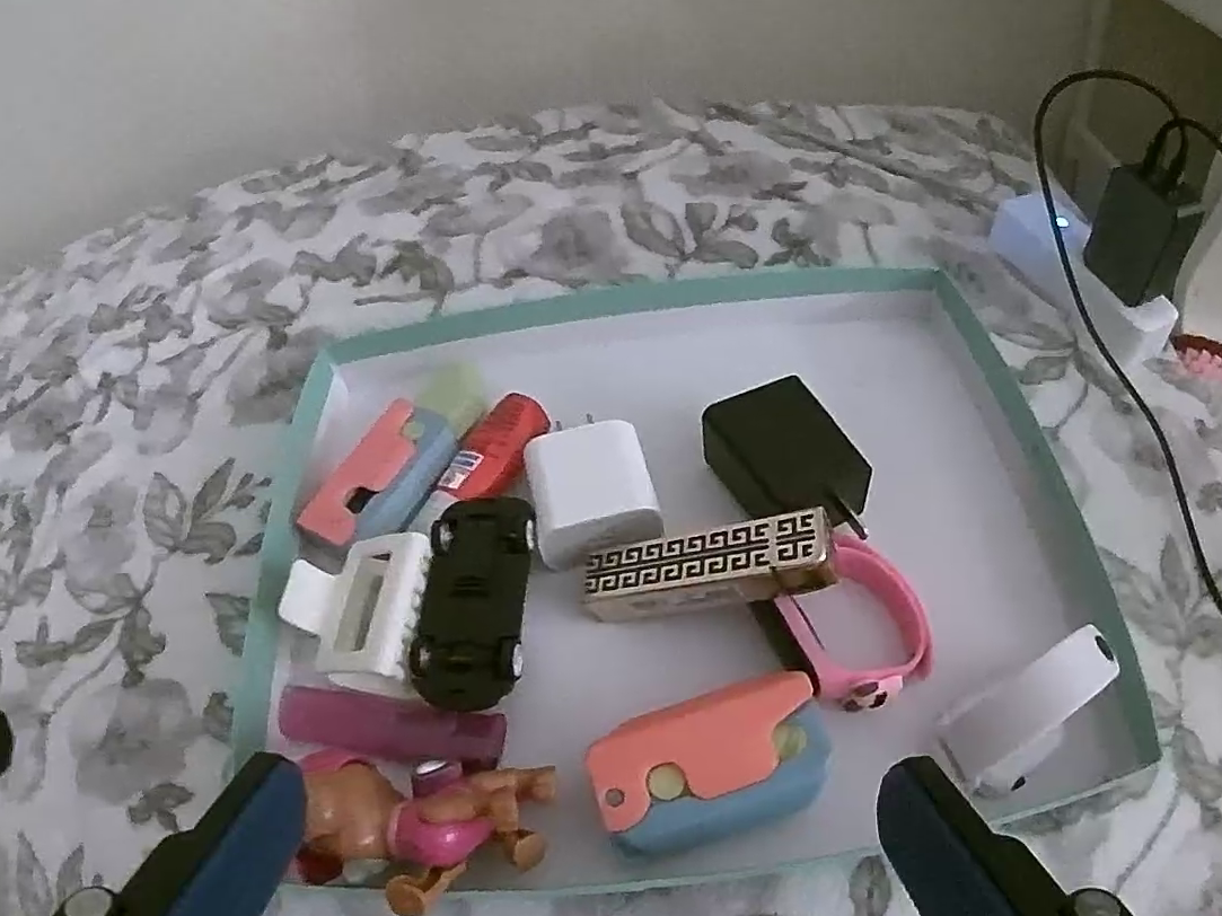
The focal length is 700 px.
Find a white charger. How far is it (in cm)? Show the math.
Location: (588, 470)
Edges: (535, 507), (648, 471)
Size in pixels = sqrt((648 - 535)^2 + (507 - 471)^2) = 119 px
Actual size: about 4.0 cm
Distance from the camera = focal length * actual size / size in pixels = 700 * 4.0 / 119 = 23.5 cm
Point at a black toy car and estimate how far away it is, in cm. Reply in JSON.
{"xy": [469, 624], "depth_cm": 21.6}
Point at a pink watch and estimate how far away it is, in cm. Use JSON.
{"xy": [852, 689], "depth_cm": 19.6}
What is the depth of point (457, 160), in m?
0.435
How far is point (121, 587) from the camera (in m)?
0.280
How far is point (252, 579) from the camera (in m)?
0.270
